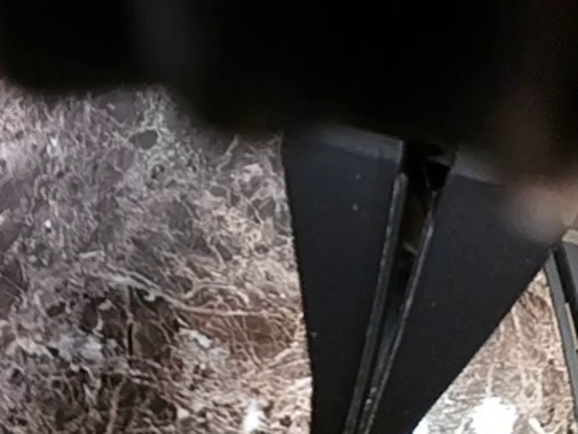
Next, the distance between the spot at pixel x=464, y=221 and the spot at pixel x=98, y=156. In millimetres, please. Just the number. 270
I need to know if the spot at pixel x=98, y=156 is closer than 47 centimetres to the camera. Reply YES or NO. YES.
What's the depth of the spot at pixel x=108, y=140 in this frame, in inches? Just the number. 12.4
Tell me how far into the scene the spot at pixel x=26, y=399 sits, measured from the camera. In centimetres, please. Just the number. 22.0
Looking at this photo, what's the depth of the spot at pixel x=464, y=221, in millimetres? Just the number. 77
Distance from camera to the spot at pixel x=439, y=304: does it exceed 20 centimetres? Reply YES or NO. NO.
